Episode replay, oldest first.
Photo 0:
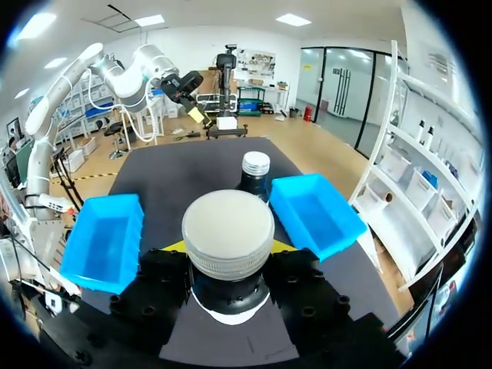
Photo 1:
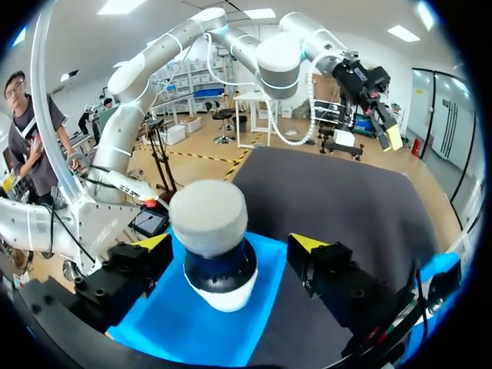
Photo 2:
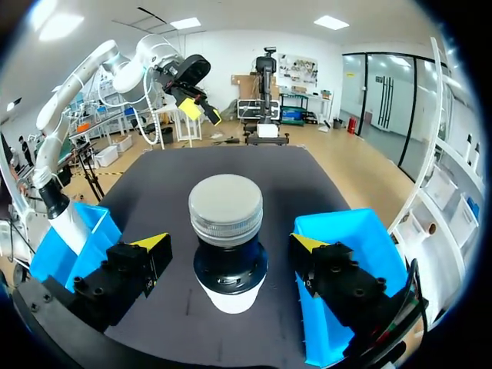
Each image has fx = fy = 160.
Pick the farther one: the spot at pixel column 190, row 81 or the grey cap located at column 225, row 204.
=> The spot at pixel column 190, row 81
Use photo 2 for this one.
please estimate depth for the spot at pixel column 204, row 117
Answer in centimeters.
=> 377.8 centimetres
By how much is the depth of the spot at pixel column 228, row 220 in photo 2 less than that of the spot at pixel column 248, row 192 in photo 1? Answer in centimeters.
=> 31.5 centimetres
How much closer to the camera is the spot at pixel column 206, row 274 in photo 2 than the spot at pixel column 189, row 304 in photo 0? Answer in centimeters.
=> 11.1 centimetres
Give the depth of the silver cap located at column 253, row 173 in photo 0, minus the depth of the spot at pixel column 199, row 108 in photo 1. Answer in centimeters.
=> -390.8 centimetres
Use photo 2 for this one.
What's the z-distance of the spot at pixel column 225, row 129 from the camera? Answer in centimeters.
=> 328.1 centimetres
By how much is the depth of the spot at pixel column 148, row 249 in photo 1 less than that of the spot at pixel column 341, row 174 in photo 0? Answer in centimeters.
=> 195.0 centimetres
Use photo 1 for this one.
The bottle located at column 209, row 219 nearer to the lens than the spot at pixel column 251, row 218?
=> Yes
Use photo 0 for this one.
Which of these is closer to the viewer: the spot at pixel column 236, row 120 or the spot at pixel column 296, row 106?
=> The spot at pixel column 236, row 120
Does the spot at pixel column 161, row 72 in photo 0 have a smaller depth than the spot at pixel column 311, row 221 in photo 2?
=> No
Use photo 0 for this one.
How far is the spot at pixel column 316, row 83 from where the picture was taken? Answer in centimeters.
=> 356.8 centimetres
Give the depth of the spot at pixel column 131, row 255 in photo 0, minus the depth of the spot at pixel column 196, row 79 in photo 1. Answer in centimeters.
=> -341.2 centimetres
